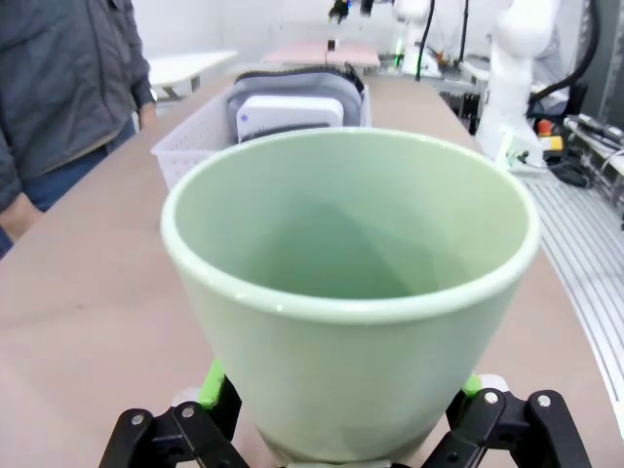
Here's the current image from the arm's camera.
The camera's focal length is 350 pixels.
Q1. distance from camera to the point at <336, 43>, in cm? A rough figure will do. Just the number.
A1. 192

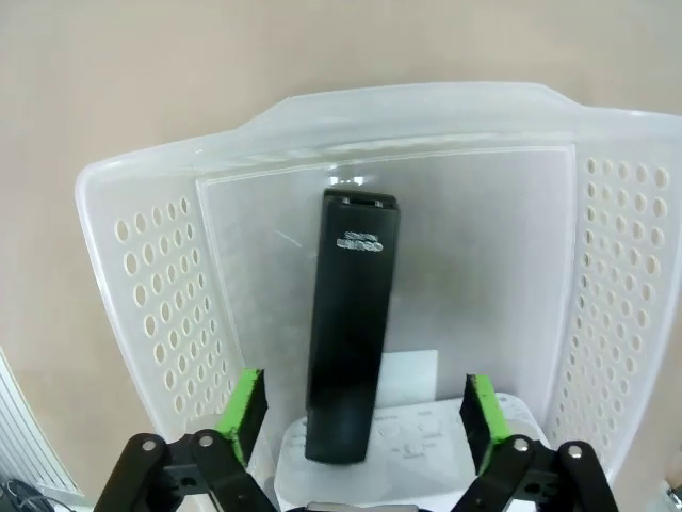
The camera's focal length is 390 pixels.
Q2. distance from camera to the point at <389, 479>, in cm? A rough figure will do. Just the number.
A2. 16

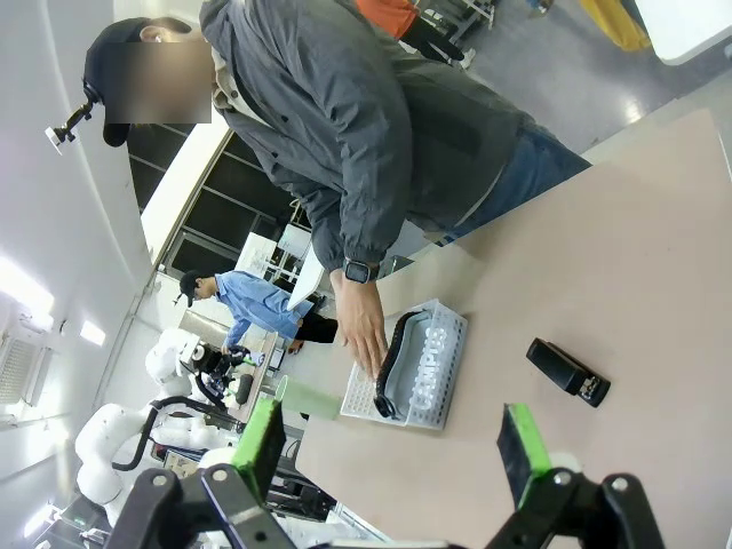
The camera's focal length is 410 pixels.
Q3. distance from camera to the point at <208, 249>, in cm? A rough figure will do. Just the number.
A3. 516

